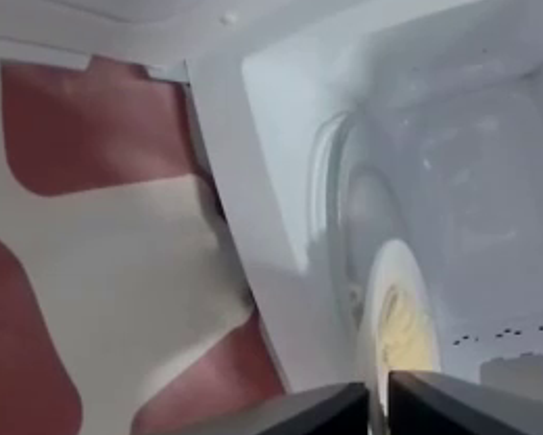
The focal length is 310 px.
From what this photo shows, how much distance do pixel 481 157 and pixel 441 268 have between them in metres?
0.142

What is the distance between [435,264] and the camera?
34.0 cm

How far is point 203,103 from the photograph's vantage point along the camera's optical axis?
12.4cm

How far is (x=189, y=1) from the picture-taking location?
8.7 centimetres

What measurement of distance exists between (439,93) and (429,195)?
11.8cm

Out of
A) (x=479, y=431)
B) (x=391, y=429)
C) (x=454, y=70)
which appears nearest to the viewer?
(x=479, y=431)

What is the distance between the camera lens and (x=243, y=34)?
107 mm

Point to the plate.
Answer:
(397,310)

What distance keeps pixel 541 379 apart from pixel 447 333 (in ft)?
0.439

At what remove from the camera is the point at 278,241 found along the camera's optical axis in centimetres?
12.5

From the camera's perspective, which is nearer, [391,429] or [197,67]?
[391,429]

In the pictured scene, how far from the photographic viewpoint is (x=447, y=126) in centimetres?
30.8

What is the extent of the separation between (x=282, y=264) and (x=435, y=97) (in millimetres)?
286

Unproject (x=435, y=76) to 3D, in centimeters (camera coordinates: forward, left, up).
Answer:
(26.9, -15.5, 14.4)

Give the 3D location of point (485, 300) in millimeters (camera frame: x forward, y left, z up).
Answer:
(315, -254, -103)

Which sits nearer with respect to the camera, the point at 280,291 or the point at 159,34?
the point at 159,34

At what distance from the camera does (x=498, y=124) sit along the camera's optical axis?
28.1cm

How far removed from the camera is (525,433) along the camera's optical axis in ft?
0.154
